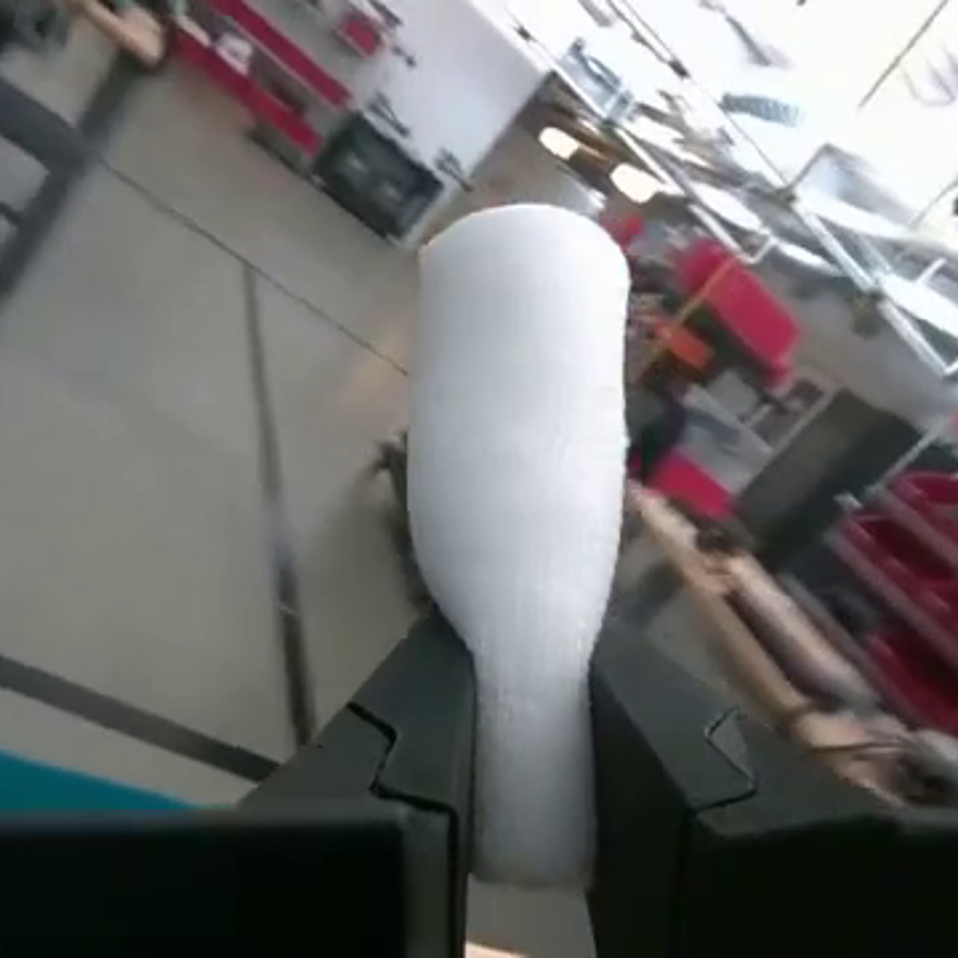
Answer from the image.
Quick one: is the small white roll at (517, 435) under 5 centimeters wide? Yes.
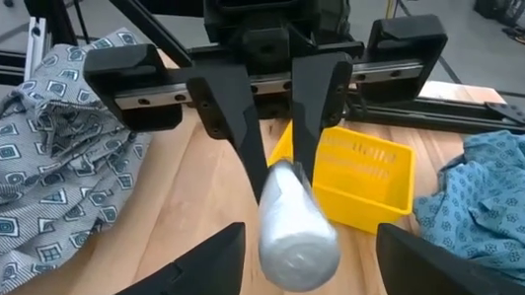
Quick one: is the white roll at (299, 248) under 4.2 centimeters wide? Yes.
